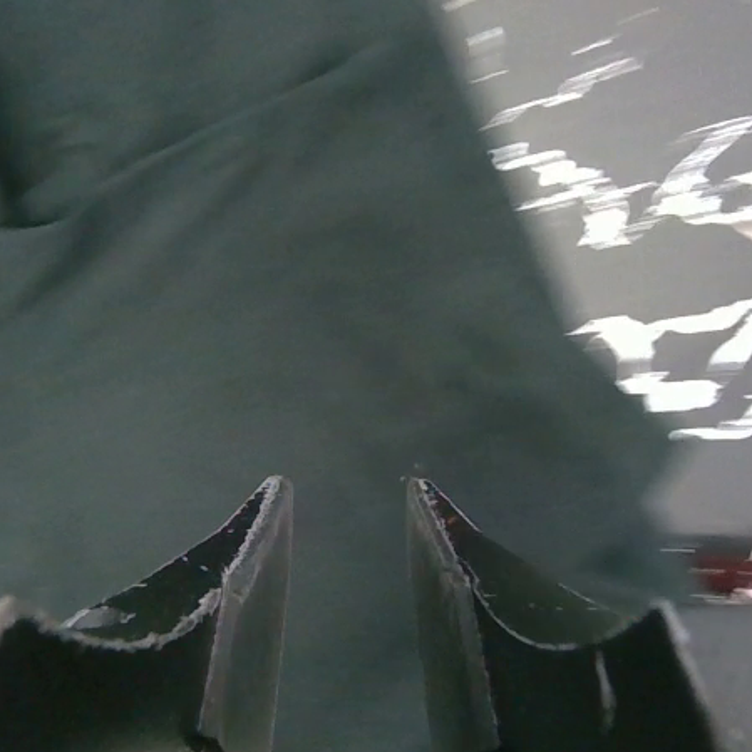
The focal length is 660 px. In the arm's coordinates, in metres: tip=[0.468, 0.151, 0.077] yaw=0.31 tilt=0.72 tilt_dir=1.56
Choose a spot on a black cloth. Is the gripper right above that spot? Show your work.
Black cloth: pixel (198, 302)
Where the gripper would land: (295, 431)
Error right in the image ≈ -0.029 m
Error up in the image ≈ 0.041 m
Image right, in the arm's axes = (cos(yaw), sin(yaw)) = (cos(0.31), sin(0.31)) = (0.952, 0.305)
Image up, in the arm's axes = (-sin(yaw), cos(yaw)) = (-0.305, 0.952)
Move = error right × image right + error up × image up = -0.029 × (0.952, 0.305) + 0.041 × (-0.305, 0.952) = (-0.040, 0.030) m
Goal = tip + move = (0.468, 0.151) + (-0.040, 0.030) = (0.428, 0.181) m
Length of the move = √((-0.040)² + 0.030²) = 0.050 m
Lined up (within 0.02 m)? 0.050 ≥ 0.02, so no
